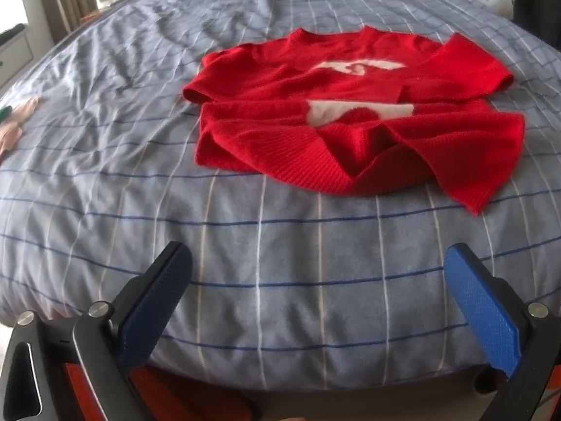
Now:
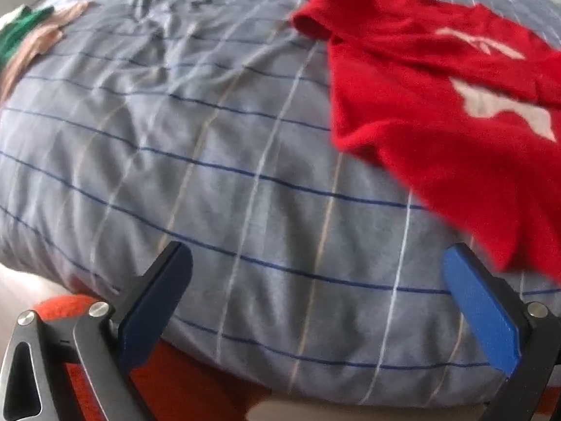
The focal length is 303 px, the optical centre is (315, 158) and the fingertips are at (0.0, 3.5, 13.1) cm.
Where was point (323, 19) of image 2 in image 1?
[204, 89]
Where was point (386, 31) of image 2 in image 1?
[261, 82]
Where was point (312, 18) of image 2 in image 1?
[195, 90]
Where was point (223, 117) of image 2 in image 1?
[134, 183]
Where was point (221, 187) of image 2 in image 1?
[135, 231]
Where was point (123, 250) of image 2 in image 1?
[81, 284]
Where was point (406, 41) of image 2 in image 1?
[272, 89]
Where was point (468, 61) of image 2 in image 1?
[333, 89]
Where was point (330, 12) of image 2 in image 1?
[211, 81]
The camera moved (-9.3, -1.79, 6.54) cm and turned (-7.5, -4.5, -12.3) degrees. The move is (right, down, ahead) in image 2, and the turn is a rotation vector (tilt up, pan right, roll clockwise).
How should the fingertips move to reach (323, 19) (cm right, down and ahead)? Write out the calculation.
Match in image 1: (204, 89)
Lens distortion: too large to triangulate
Estimated depth ~ 27.8 cm
Right of the camera ~ 0.8 cm
Down from the camera ~ -13.7 cm
Offset = (right, down, depth) - fingertips = (0.8, -13.7, 27.8) - (0.0, 3.5, 13.1) = (0.8, -17.2, 14.7) cm
Between the fingers? no
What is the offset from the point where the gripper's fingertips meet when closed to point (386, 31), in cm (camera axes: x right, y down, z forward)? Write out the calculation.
Match in image 1: (261, 82)
Lens distortion: too large to triangulate
Estimated depth ~ 30.0 cm
Right of the camera ~ 7.7 cm
Down from the camera ~ -13.7 cm
Offset = (right, down, depth) - fingertips = (7.7, -13.7, 30.0) - (0.0, 3.5, 13.1) = (7.7, -17.2, 16.9) cm
Between the fingers? no
